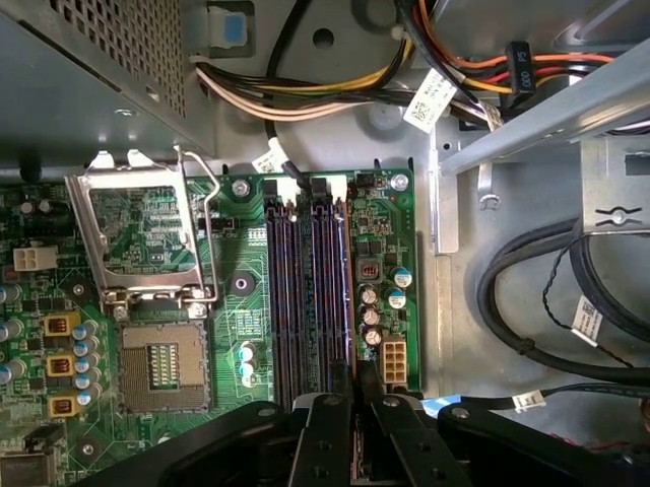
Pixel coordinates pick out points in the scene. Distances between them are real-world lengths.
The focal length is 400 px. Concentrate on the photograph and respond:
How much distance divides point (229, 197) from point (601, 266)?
0.183m

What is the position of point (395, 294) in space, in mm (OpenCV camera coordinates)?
(31, 20, 176)

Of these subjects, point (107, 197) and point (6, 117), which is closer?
point (6, 117)

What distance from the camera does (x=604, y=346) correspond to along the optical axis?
0.195 m

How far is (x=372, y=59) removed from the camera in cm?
18.9

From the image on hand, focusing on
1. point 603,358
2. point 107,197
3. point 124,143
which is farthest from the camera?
point 603,358

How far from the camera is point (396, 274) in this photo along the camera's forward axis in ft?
0.581

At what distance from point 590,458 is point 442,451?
3.1 cm

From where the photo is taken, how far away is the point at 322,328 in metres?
0.178

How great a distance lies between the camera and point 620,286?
0.196m

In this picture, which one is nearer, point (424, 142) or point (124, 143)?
point (124, 143)

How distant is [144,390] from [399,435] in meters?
0.138

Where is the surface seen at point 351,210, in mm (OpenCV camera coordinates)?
(12, -17, 182)

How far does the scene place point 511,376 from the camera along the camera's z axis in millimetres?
200

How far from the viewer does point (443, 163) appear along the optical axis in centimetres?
17.9

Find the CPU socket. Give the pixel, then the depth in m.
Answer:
(164, 365), 0.183 m

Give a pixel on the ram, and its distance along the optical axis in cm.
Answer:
(346, 284), 17.5 cm

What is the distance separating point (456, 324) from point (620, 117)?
0.383 feet

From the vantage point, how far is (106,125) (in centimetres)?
12.6
